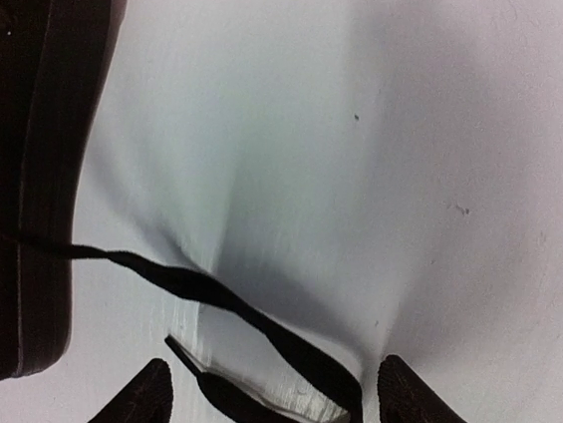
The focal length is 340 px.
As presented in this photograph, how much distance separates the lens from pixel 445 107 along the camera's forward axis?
8.8 cm

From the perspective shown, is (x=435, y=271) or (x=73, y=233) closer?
(x=435, y=271)

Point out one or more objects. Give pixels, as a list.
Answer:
- lace (264, 325)

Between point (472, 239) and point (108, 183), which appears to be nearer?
point (472, 239)

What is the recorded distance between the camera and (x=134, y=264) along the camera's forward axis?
12.2 centimetres

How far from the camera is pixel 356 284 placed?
9.8 centimetres

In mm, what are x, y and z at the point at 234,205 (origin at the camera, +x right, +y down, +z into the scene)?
(-15, -2, 108)

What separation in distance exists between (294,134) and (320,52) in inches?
1.06

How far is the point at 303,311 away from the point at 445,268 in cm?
4.5

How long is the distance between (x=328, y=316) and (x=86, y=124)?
0.119m

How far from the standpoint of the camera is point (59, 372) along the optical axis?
0.144 metres

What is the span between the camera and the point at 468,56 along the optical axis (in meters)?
0.084

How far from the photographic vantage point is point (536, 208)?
81mm

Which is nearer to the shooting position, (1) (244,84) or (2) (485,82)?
(2) (485,82)

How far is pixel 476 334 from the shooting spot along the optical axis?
88 mm

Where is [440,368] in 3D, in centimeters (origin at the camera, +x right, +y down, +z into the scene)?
(4.9, 4.9, 9.1)

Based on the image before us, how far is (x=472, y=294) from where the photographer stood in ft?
0.289

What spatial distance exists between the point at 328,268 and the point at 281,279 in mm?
15
